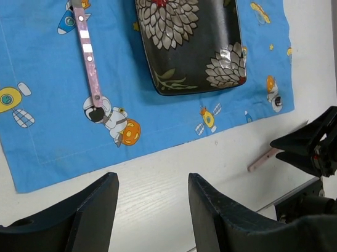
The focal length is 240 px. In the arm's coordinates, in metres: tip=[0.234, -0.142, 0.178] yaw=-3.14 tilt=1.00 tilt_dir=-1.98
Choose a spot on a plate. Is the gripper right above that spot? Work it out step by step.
Plate: pixel (190, 43)
Going straight down, the gripper lands at: (83, 164)
Error right in the image ≈ 0.158 m
Error up in the image ≈ 0.180 m
Image right, in the arm's axes = (cos(yaw), sin(yaw)) = (cos(-3.14), sin(-3.14)) = (-1.000, -0.002)
Image up, in the arm's axes = (-sin(yaw), cos(yaw)) = (0.002, -1.000)
Move = error right × image right + error up × image up = 0.158 × (-1.000, -0.002) + 0.180 × (0.002, -1.000) = (-0.158, -0.180) m
Goal = tip + move = (0.234, -0.142) + (-0.158, -0.180) = (0.076, -0.322) m
Length of the move = √((-0.158)² + (-0.180)²) = 0.240 m
Lined up (within 0.02 m)? 0.240 ≥ 0.02, so no
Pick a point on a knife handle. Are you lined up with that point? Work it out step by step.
Knife handle: pixel (264, 161)
Going straight down, the gripper lands at: (83, 164)
Error right in the image ≈ 0.357 m
Error up in the image ≈ -0.009 m
Image right, in the arm's axes = (cos(yaw), sin(yaw)) = (cos(-3.14), sin(-3.14)) = (-1.000, -0.002)
Image up, in the arm's axes = (-sin(yaw), cos(yaw)) = (0.002, -1.000)
Move = error right × image right + error up × image up = 0.357 × (-1.000, -0.002) + (-0.009) × (0.002, -1.000) = (-0.357, 0.008) m
Goal = tip + move = (0.234, -0.142) + (-0.357, 0.008) = (-0.123, -0.134) m
Length of the move = √((-0.357)² + 0.008²) = 0.357 m
Lined up (within 0.02 m)? 0.357 ≥ 0.02, so no
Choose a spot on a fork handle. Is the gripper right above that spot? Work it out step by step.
Fork handle: pixel (89, 55)
Going straight down, the gripper lands at: (83, 164)
Error right in the image ≈ 0.005 m
Error up in the image ≈ 0.132 m
Image right, in the arm's axes = (cos(yaw), sin(yaw)) = (cos(-3.14), sin(-3.14)) = (-1.000, -0.002)
Image up, in the arm's axes = (-sin(yaw), cos(yaw)) = (0.002, -1.000)
Move = error right × image right + error up × image up = 0.005 × (-1.000, -0.002) + 0.132 × (0.002, -1.000) = (-0.005, -0.132) m
Goal = tip + move = (0.234, -0.142) + (-0.005, -0.132) = (0.229, -0.274) m
Length of the move = √((-0.005)² + (-0.132)²) = 0.132 m
Lined up (within 0.02 m)? 0.132 ≥ 0.02, so no
